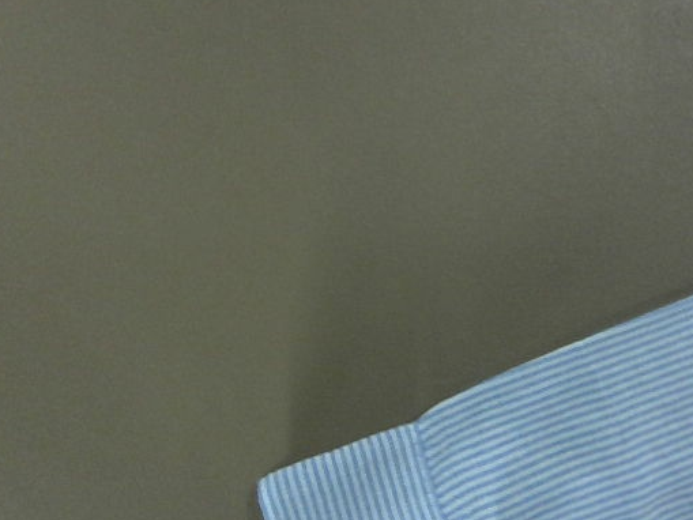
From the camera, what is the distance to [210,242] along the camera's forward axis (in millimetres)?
161

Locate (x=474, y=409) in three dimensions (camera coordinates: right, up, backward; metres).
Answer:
(0.034, -0.039, -0.167)

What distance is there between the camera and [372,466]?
0.16 metres

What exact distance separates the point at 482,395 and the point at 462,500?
2.7 cm

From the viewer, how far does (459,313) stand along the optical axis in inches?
6.69

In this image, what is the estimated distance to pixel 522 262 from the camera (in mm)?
173

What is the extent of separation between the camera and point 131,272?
0.16 m

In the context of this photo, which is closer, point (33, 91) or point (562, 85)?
point (33, 91)

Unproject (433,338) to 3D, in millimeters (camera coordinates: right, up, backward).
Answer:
(23, -21, -168)

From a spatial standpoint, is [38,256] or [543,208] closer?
[38,256]

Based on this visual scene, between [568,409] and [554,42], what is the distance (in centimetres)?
10.1

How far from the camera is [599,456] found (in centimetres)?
16.9

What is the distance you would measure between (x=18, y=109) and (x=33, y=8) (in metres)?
0.03

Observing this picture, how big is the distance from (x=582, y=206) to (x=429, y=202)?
0.04 m

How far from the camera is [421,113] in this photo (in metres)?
0.17

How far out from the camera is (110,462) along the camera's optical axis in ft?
0.51

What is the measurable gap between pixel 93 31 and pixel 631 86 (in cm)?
14.6

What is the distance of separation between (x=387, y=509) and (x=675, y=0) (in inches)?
6.43

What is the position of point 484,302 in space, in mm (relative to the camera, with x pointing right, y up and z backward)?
(37, -12, -171)

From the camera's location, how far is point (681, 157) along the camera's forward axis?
182 mm
